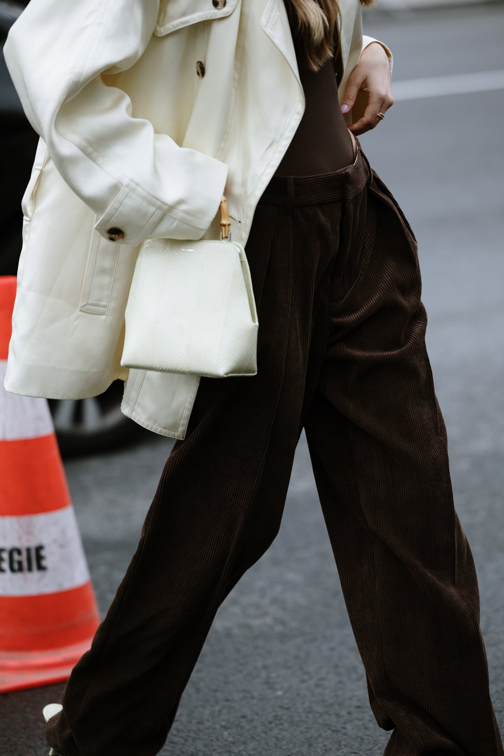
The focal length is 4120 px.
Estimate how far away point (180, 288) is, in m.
6.22
